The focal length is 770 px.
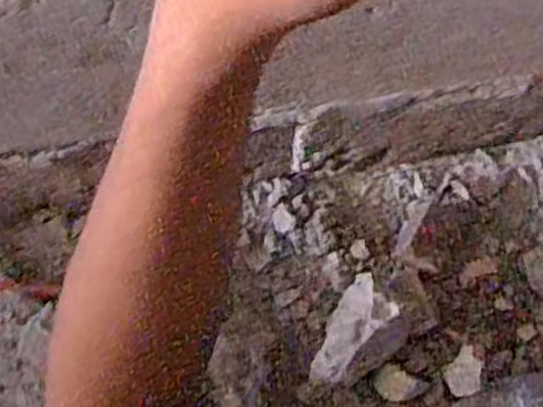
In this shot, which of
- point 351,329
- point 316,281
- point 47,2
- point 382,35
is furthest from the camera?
point 316,281

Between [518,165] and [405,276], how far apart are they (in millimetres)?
179

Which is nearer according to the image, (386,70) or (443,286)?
(386,70)

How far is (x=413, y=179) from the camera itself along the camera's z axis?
2.686 feet

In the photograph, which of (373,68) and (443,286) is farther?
(443,286)

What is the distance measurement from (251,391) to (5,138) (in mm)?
306

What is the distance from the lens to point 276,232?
0.794 meters

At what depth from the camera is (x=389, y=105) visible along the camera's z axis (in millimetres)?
698

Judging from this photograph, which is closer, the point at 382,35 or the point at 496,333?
the point at 382,35

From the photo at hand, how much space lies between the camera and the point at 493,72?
67.4 cm

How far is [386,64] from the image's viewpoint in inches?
25.41

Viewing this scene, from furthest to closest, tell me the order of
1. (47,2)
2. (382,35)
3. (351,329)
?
(351,329)
(382,35)
(47,2)

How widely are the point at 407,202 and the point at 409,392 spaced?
198mm

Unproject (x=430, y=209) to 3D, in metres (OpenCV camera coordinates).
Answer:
(0.163, 0.006, 0.789)

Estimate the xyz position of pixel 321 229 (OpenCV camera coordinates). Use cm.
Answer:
(5.2, 2.7, 79.7)

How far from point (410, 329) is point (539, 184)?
0.713 feet

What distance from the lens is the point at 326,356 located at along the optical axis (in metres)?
0.709

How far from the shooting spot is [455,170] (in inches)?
32.41

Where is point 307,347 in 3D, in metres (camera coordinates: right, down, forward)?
(0.035, 0.142, 0.761)

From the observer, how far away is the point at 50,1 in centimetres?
50.0

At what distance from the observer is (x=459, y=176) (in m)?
0.817

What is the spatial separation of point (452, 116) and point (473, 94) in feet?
0.137

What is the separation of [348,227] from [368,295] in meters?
0.104
